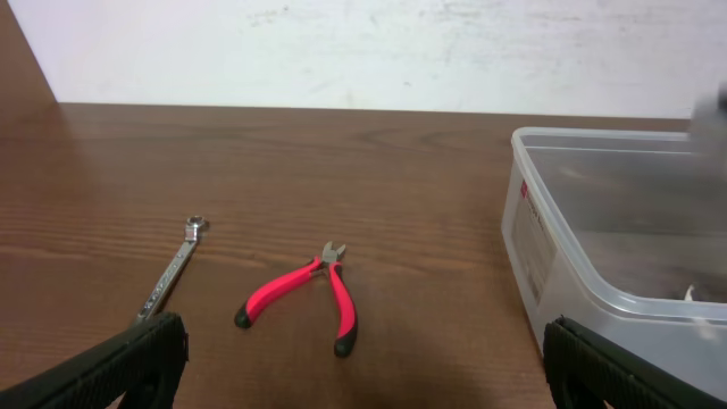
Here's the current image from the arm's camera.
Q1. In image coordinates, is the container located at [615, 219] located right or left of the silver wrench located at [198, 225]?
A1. right

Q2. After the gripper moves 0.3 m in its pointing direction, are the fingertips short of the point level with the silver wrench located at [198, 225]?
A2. no

